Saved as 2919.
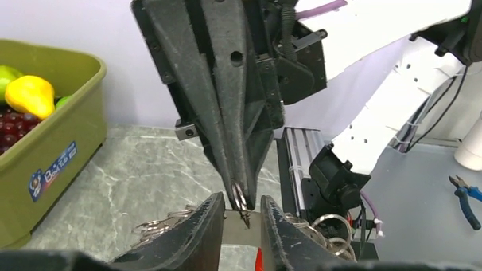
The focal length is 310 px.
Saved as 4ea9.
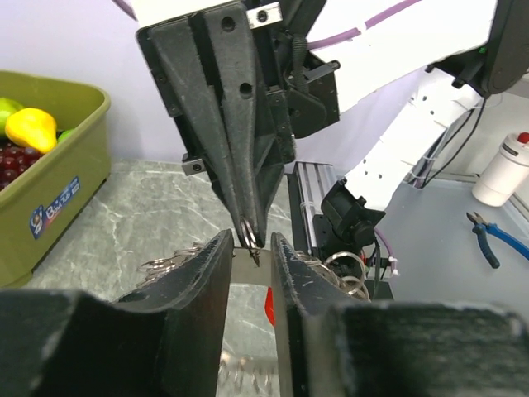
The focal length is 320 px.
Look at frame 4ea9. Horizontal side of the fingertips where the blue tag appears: left
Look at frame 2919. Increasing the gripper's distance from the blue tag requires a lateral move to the right.
